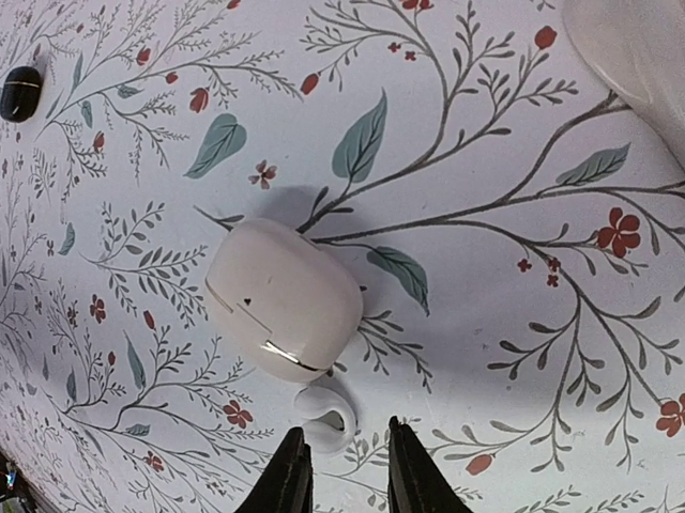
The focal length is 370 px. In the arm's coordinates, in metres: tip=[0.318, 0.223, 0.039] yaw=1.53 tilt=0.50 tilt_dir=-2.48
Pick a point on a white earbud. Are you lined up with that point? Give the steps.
White earbud: pixel (322, 406)
Spot straight below the gripper: (377, 395)
Offset right in the image: about -0.020 m
Offset up in the image: about -0.005 m
Image right, in the arm's axes = (cos(yaw), sin(yaw)) = (cos(1.53), sin(1.53)) = (0.041, 0.999)
Image up, in the arm's axes = (-sin(yaw), cos(yaw)) = (-0.999, 0.041)
Move = offset right * image right + offset up * image up = -0.020 * (0.041, 0.999) + (-0.005) * (-0.999, 0.041) = (0.004, -0.020) m
Target = tip + move = (0.318, 0.223) + (0.004, -0.020) = (0.322, 0.203) m
Length of the move = sqrt(0.004^2 + (-0.020)^2) = 0.02040 m
Lined up (within 0.02 m)? 0.02040 >= 0.02, so no
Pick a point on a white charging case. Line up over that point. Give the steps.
White charging case: pixel (282, 299)
Spot straight below the gripper: (377, 395)
Offset right in the image: about -0.023 m
Offset up in the image: about 0.039 m
Image right, in the arm's axes = (cos(yaw), sin(yaw)) = (cos(1.53), sin(1.53)) = (0.041, 0.999)
Image up, in the arm's axes = (-sin(yaw), cos(yaw)) = (-0.999, 0.041)
Move = offset right * image right + offset up * image up = -0.023 * (0.041, 0.999) + 0.039 * (-0.999, 0.041) = (-0.040, -0.021) m
Target = tip + move = (0.318, 0.223) + (-0.040, -0.021) = (0.278, 0.202) m
Length of the move = sqrt((-0.040)^2 + (-0.021)^2) = 0.045 m
Lined up before the move (within 0.02 m)? 0.045 >= 0.02, so no
